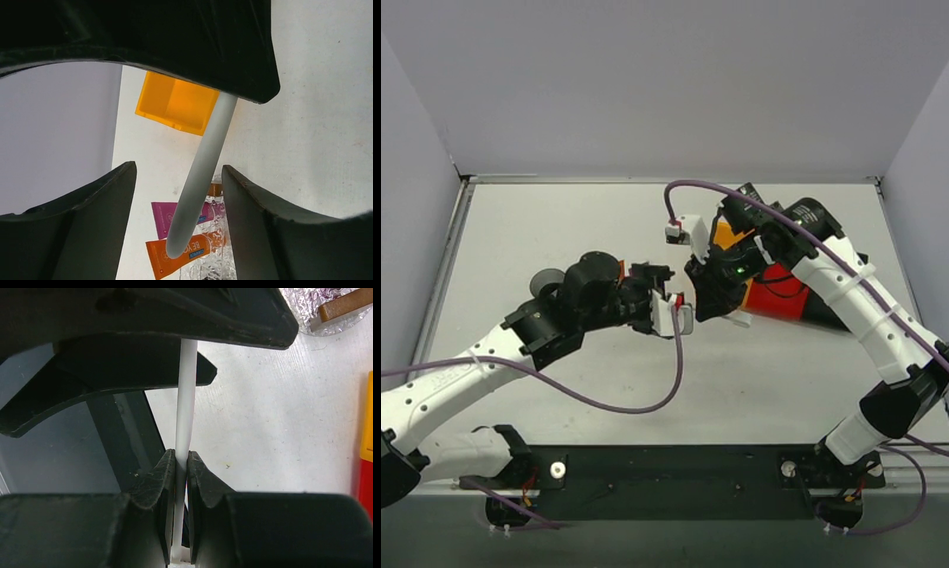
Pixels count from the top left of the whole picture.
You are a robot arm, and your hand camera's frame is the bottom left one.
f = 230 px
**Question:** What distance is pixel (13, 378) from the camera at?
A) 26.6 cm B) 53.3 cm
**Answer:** B)

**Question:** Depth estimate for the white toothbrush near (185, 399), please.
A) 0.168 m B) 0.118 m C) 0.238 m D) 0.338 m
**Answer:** B)

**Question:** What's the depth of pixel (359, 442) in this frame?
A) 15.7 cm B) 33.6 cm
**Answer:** B)

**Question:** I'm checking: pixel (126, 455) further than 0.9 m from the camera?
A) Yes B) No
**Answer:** B)

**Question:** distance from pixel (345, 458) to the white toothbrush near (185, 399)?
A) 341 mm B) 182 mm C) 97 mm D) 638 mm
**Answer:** A)

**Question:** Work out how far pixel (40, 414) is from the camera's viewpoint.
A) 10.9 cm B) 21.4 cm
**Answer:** A)

